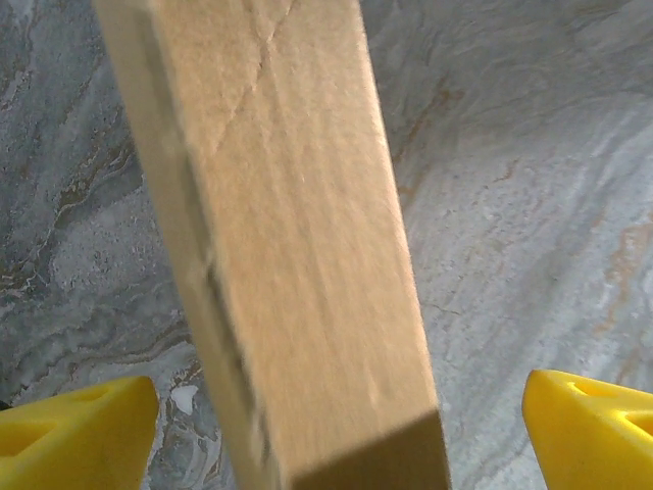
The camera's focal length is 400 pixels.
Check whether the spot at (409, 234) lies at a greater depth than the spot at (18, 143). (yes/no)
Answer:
No
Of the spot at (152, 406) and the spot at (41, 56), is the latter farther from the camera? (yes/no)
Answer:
Yes
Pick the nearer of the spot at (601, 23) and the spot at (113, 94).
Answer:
The spot at (601, 23)
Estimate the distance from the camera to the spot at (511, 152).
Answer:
0.196 meters
